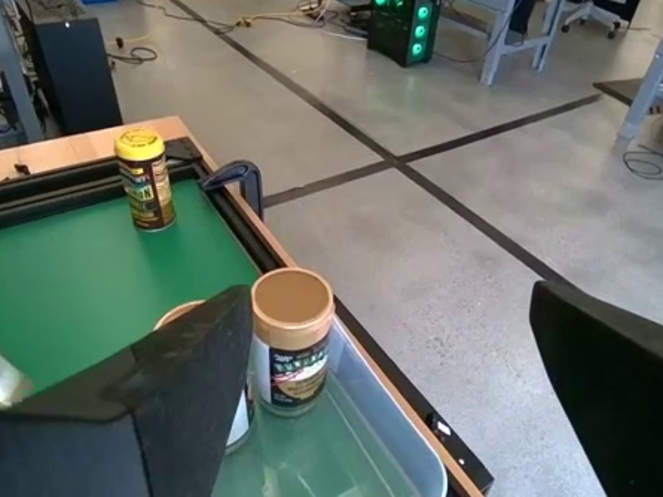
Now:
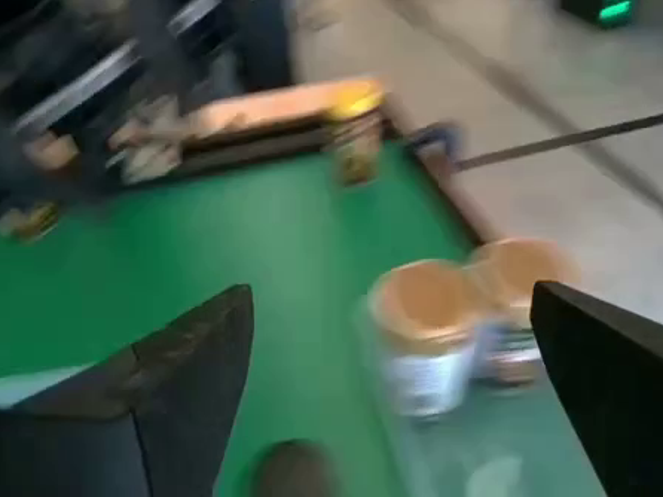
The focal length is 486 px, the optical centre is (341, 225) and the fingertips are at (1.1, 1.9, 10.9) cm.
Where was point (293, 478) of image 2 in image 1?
out of view
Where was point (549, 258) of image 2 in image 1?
[322, 281]
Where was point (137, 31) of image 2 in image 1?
out of view
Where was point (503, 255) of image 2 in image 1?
[259, 286]
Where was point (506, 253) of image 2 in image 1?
[261, 285]
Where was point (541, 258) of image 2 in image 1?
[312, 282]
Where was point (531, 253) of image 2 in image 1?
[299, 279]
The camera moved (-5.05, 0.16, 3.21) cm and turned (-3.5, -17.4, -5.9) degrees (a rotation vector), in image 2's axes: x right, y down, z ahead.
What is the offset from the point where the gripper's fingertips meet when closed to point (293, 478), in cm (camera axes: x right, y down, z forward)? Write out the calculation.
In image 1: out of view, so can't triangulate
Estimated depth: about 23.5 cm
Right of the camera = (x - centre x) * depth / focal length = (293 - 341) * 23.5 / 486 = -2.3 cm
Down from the camera = (y - centre y) * depth / focal length = (478 - 225) * 23.5 / 486 = 12.2 cm
From the fingertips = (right, down, depth) - fingertips = (-2.3, 12.2, 23.5) - (1.1, 1.9, 10.9) = (-3.4, 10.3, 12.6) cm
If I closed now, would that point be between the fingertips? no
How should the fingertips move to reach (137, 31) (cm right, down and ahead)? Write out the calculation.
In image 1: out of view, so can't triangulate
Estimated depth: about 25.9 cm
Right of the camera = (x - centre x) * depth / focal length = (137 - 341) * 25.9 / 486 = -10.9 cm
Down from the camera = (y - centre y) * depth / focal length = (31 - 225) * 25.9 / 486 = -10.3 cm
From the fingertips = (right, down, depth) - fingertips = (-10.9, -10.3, 25.9) - (1.1, 1.9, 10.9) = (-12.0, -12.2, 15.0) cm
If I closed now, would that point be between the fingertips? no
